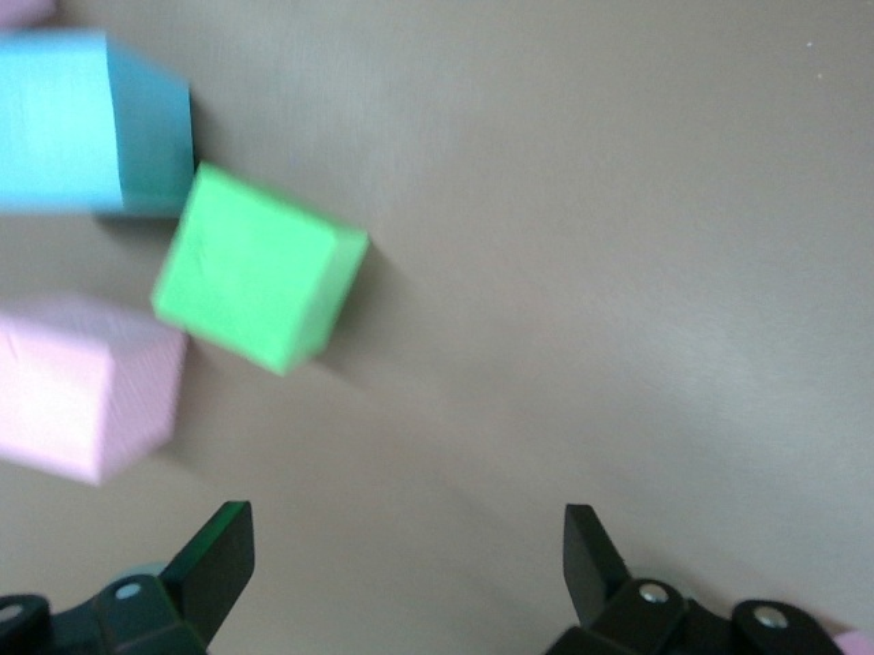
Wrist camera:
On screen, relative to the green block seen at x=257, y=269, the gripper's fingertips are lower.
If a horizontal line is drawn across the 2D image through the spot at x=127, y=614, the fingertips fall above it.
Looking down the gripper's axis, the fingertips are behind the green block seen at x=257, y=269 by 5.8 cm.
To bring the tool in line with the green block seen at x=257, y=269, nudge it left.
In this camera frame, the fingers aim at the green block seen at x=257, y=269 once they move up.
